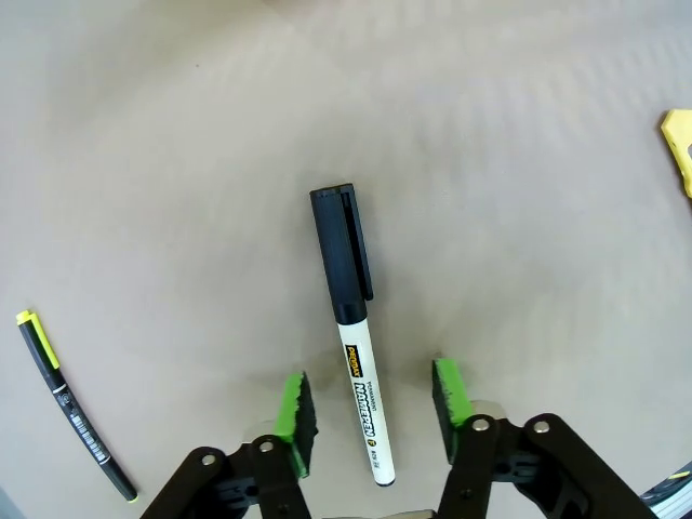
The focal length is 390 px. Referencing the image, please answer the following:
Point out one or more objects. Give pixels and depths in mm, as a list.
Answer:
- black cap [342,254]: 138 mm

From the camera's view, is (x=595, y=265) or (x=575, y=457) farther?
(x=595, y=265)

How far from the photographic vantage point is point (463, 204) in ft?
0.459

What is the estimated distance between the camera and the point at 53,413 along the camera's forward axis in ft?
0.613

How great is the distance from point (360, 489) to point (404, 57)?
0.197m

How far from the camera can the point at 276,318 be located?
157 mm

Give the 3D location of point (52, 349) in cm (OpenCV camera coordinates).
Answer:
(-16.4, 4.9, 17.3)

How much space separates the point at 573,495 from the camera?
0.070 m

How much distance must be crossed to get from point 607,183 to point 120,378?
0.801 feet

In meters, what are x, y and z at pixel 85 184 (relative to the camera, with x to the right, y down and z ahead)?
(-0.118, -0.036, 0.149)

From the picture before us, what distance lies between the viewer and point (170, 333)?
163 millimetres

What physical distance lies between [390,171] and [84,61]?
14.9cm

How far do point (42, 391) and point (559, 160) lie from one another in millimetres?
302

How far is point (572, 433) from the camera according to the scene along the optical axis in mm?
87

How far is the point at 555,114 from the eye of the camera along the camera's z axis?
0.421 feet

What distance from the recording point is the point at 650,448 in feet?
0.531

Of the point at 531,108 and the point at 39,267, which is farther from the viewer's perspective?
the point at 39,267
